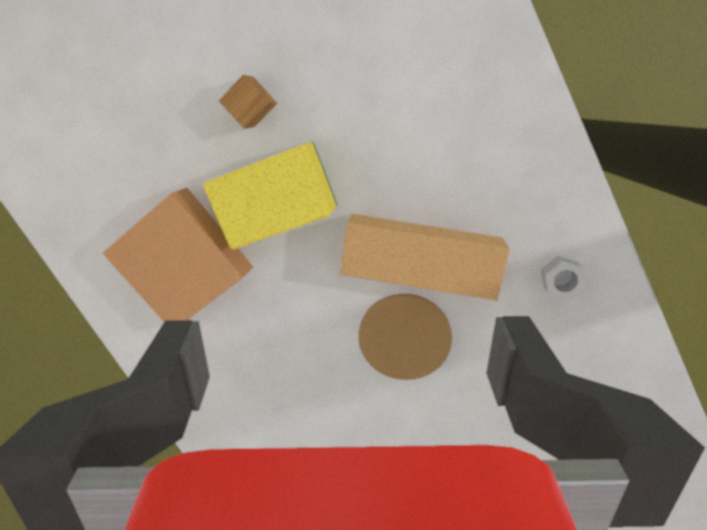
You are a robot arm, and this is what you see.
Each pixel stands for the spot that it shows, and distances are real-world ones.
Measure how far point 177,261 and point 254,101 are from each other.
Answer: about 159 millimeters
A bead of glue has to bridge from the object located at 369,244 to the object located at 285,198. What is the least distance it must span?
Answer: about 15 millimeters
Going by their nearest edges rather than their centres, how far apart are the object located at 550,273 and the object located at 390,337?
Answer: about 91 millimeters
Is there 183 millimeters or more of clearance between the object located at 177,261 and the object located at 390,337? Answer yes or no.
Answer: no
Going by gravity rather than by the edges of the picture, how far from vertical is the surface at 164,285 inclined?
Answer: about 90 degrees
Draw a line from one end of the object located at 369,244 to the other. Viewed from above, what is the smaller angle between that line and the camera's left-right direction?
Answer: about 8 degrees
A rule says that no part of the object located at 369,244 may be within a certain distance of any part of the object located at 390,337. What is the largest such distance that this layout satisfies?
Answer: about 21 millimeters
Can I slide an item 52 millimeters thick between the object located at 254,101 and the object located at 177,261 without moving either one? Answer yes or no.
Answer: yes
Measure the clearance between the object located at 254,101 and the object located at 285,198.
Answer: about 29 millimeters
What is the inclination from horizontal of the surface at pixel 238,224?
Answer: about 0 degrees
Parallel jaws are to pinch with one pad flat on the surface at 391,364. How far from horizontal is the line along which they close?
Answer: about 90 degrees
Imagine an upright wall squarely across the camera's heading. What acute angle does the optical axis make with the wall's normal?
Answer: about 71 degrees
